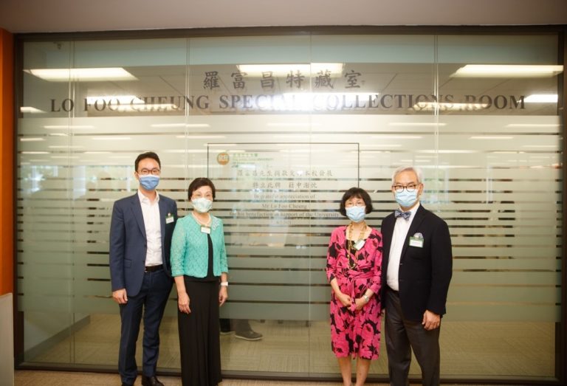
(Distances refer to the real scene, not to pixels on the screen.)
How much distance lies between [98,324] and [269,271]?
1814mm

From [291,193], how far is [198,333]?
145 centimetres

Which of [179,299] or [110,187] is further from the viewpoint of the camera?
[110,187]

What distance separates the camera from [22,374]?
328cm

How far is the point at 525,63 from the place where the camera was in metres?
3.23

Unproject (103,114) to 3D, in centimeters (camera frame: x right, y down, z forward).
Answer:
(-179, -78, 336)

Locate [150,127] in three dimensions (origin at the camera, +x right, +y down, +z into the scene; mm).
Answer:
(-1292, -641, 3293)

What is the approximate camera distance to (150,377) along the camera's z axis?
290 centimetres

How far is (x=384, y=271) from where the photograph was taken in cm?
251

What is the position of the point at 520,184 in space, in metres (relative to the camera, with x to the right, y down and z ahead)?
(2.24, -0.08, 3.19)

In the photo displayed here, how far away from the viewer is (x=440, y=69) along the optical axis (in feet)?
10.6

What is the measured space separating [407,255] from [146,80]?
9.45 ft

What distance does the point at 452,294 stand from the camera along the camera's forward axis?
319 centimetres

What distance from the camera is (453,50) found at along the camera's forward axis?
10.6 feet

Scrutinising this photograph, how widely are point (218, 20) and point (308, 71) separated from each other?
95 centimetres

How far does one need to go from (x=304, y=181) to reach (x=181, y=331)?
1659 millimetres

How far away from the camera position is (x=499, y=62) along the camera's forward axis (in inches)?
127

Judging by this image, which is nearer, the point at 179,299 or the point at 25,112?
the point at 179,299

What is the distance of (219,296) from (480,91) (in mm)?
3043

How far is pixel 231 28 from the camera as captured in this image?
3.27m

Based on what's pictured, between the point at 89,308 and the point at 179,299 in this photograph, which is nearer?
the point at 179,299
